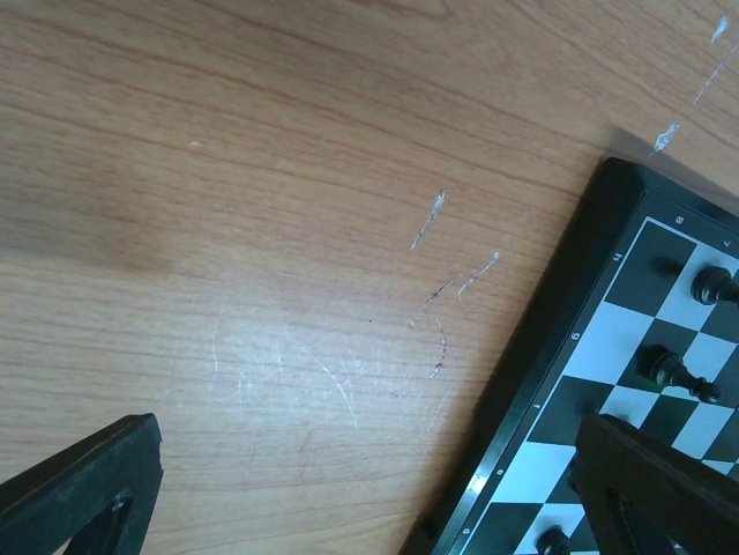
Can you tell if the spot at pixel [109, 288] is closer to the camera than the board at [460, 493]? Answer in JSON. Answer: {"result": true}
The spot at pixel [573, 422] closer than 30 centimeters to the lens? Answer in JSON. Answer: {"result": true}
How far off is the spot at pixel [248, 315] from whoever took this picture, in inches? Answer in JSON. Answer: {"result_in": 5.4}
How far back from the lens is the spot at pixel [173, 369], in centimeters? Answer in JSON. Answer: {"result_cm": 13.7}
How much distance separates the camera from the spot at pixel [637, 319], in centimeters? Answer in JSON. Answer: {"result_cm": 17.3}
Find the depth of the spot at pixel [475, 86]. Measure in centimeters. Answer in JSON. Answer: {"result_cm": 13.4}
